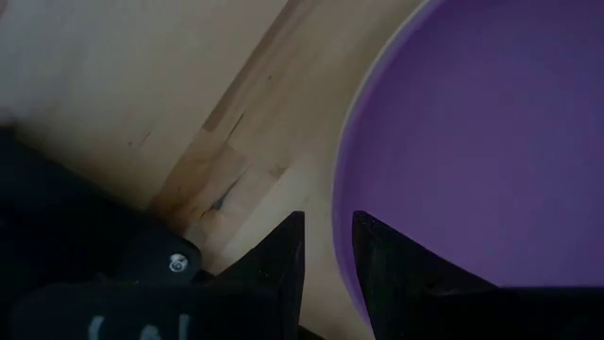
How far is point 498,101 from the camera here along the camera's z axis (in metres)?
0.149

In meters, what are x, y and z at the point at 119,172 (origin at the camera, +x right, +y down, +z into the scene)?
(-0.095, 0.000, 0.156)

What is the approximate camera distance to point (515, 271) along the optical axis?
18.4 cm

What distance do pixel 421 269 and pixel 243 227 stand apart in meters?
0.121

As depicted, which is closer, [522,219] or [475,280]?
[475,280]

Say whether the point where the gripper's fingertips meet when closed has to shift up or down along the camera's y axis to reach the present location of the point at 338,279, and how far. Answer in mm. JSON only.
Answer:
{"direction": "down", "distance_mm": 45}

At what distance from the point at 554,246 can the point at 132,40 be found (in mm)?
252

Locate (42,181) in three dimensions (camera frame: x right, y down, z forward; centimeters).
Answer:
(-12.1, 0.4, 13.9)

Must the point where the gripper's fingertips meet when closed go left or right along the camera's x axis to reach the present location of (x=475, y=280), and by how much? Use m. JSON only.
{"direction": "right", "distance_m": 0.024}

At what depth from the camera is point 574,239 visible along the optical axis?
0.586 ft

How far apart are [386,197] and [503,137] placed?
6.7 centimetres

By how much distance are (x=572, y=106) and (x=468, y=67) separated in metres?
0.061

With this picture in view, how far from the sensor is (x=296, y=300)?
0.089m

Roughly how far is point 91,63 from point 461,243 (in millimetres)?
212

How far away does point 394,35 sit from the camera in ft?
0.457

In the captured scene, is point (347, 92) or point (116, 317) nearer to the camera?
point (116, 317)

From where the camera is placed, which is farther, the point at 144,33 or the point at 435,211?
the point at 435,211

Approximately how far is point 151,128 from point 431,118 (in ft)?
0.453

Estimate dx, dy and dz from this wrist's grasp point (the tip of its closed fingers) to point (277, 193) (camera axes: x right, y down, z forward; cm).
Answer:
(-2.4, -0.8, 5.5)

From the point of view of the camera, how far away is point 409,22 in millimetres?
135

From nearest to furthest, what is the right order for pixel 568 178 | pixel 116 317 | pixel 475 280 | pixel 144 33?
1. pixel 116 317
2. pixel 475 280
3. pixel 144 33
4. pixel 568 178

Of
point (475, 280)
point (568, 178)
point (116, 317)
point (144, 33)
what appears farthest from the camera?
point (568, 178)

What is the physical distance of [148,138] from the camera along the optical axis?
0.151m

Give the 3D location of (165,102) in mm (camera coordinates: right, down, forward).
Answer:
(-66, -34, 145)

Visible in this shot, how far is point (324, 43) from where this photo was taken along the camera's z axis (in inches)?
5.53

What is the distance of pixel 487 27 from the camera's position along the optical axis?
0.137m

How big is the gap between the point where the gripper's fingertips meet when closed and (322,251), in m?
0.073
